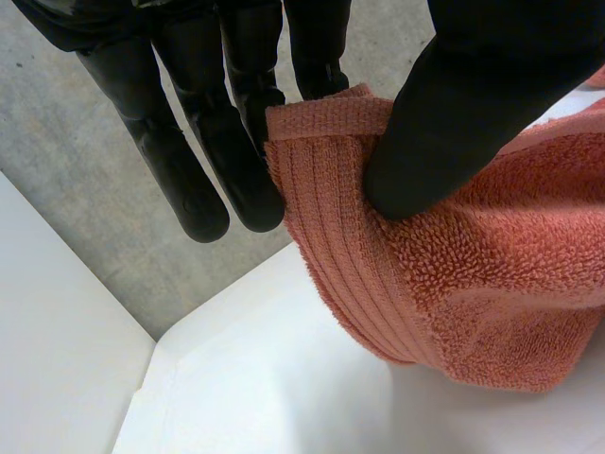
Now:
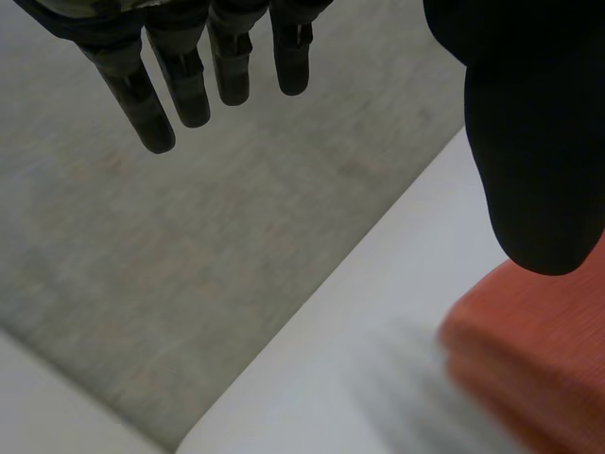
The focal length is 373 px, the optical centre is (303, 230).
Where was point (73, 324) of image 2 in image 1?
[84, 192]
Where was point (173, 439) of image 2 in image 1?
[157, 327]
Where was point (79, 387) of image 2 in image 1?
[80, 255]
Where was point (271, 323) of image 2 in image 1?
[277, 241]
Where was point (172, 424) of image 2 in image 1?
[162, 312]
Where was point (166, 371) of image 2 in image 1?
[167, 261]
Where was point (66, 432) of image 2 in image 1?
[66, 289]
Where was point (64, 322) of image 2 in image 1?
[76, 187]
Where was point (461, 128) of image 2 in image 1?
hidden
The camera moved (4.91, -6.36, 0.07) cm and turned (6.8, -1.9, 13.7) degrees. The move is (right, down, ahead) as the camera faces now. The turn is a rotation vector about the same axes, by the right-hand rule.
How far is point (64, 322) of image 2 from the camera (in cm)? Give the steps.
Same point in image 1: (76, 187)
Lens distortion: small
With the camera's turn undone = (76, 187) rotated by (-6.8, 1.9, -13.7) degrees = (94, 284)
Shift in y = 284 - 322 = -38 px
Pixels from centre = 284 - 230 = 54 px
Depth = (focal length × move down - pixels from centre × move ahead) / shift = (373 × (-6.36) - 54 × 0.07) / (-38) = (-2372.28 - 3.78) / (-38) = -2376.06 / (-38) = 62.5 cm
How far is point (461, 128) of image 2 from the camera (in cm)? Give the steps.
Same point in image 1: hidden, so can't triangulate
Depth by eye ≈ 73.4 cm
